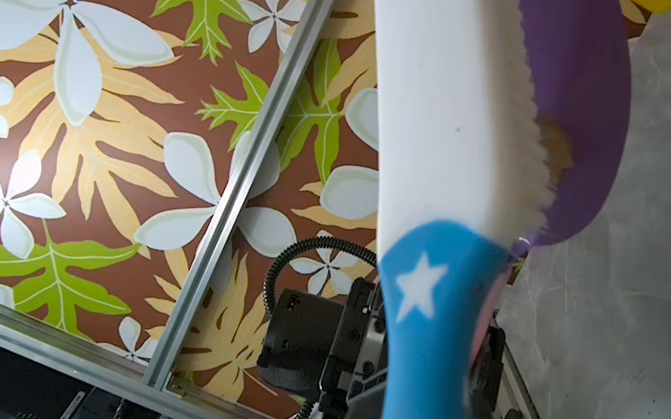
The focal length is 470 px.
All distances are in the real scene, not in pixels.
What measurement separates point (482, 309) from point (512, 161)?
1.03 inches

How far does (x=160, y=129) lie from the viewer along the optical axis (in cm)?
68.8

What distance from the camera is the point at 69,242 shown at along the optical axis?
739 millimetres

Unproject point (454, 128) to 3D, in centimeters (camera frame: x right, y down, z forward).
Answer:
(2.5, -1.6, 9.4)

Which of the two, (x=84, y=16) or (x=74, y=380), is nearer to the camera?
(x=84, y=16)

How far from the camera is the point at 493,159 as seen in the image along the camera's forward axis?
86mm

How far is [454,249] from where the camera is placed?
86mm

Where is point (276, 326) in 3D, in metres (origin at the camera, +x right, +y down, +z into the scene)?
(-0.038, 0.075, 0.356)

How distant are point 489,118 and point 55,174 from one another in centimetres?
74.6

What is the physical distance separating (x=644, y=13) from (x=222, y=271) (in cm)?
69.6

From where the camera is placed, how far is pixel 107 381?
753 millimetres

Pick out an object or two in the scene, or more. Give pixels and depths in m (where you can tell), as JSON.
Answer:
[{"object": "trowel", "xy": [580, 66]}, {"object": "brush", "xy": [441, 88], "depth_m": 0.099}]

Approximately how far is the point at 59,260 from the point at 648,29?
0.858 m

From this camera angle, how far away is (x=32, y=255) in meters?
0.748

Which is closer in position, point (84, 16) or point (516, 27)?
point (516, 27)

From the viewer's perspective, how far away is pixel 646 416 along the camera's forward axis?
35.0 centimetres

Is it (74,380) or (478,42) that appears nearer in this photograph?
(478,42)

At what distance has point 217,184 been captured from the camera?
0.701 metres
